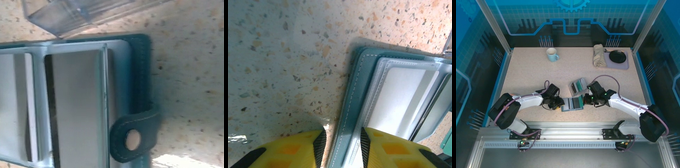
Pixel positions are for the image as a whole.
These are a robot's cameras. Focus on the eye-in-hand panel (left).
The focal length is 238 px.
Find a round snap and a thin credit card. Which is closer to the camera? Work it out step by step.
Round snap: at (132, 137), depth ~ 12.3 cm
Thin credit card: at (78, 110), depth ~ 16.1 cm
Comparison: 12.3 < 16.1
Closer: round snap
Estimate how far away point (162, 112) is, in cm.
14.5
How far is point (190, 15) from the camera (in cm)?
12.9
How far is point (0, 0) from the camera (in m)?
0.195
